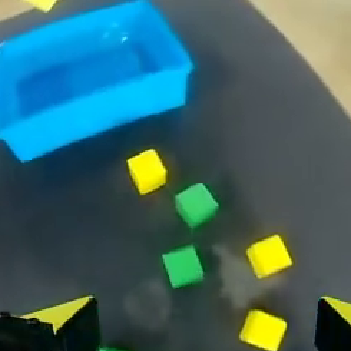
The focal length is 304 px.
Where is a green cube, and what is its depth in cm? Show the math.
Position in the image: (184, 267)
Endpoints: (177, 249), (189, 284)
Size in pixels = sqrt((189 - 177)^2 + (284 - 249)^2) = 37 px
Real size ≈ 3.3 cm
Distance = focal length * real size / size in pixels = 304 * 3.3 / 37 = 27.1 cm
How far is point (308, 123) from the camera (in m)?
0.38
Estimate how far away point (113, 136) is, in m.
0.34
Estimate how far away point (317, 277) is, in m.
0.30
